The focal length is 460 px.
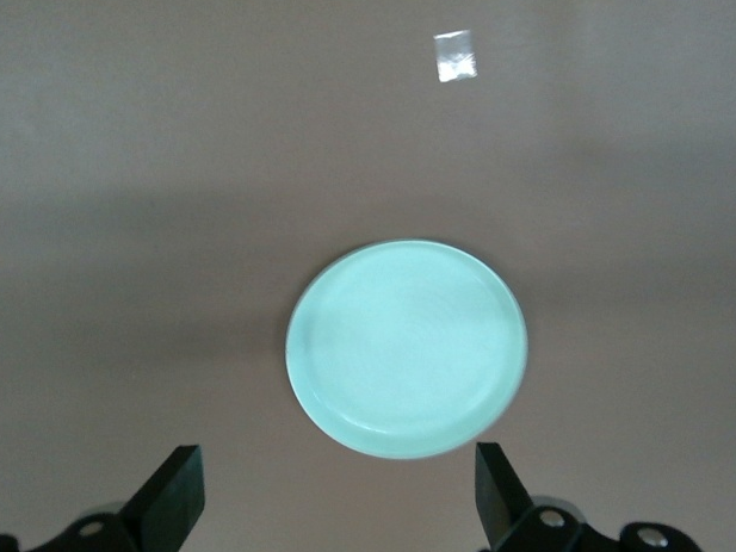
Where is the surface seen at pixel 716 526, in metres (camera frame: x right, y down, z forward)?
(0.333, 0.240, 0.438)

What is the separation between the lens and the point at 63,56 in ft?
0.984

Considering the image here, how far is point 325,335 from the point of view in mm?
364

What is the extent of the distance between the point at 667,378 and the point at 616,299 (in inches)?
3.62

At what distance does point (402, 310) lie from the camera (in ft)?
1.182

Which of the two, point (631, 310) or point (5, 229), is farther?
point (631, 310)

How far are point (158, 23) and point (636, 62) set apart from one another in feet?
1.044

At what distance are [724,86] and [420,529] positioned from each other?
433 millimetres

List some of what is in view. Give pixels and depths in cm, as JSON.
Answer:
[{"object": "plate", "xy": [408, 348], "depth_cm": 37.0}]

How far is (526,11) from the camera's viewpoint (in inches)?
11.82

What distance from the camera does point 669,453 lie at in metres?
0.411

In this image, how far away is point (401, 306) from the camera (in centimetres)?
35.9

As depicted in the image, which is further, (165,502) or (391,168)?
(391,168)

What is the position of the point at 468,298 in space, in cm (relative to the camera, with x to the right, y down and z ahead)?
(7.8, 1.8, 35.8)

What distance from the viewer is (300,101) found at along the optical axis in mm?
313

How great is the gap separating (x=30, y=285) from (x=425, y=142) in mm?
312

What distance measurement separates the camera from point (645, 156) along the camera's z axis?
0.331m

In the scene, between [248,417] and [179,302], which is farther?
[248,417]
